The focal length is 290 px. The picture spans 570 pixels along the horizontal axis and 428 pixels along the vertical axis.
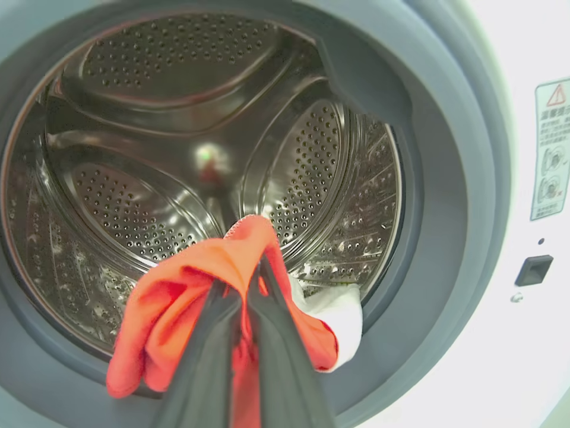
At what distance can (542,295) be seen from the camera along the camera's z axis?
0.712 ft

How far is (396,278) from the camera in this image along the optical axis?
22.0cm

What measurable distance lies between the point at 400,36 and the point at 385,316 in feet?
0.607

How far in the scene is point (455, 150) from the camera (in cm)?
15.5

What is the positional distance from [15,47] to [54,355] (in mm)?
221

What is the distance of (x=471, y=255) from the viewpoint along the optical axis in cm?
18.7

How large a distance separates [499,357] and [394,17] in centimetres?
25.7

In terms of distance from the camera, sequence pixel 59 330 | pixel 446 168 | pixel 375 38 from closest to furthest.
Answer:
pixel 375 38, pixel 446 168, pixel 59 330

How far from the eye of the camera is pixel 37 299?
21.5 centimetres

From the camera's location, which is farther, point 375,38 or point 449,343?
point 449,343

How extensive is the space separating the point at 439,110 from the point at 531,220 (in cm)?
10.9

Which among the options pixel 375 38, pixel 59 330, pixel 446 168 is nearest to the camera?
pixel 375 38

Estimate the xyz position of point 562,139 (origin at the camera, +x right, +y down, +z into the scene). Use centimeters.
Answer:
(15.4, -4.1, 17.1)

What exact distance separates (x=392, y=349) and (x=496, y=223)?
0.112 m

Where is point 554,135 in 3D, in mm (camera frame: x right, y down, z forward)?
(147, -43, 169)

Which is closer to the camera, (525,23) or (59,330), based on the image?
(525,23)

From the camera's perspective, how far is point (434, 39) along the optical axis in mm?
126

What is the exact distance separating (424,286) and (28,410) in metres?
0.276

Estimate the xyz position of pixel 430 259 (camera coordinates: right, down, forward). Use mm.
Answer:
(94, 30, 195)

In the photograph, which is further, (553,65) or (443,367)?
(443,367)

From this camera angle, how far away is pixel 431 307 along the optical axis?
0.665 ft

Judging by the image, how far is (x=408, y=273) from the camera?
210 mm

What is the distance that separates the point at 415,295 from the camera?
208mm
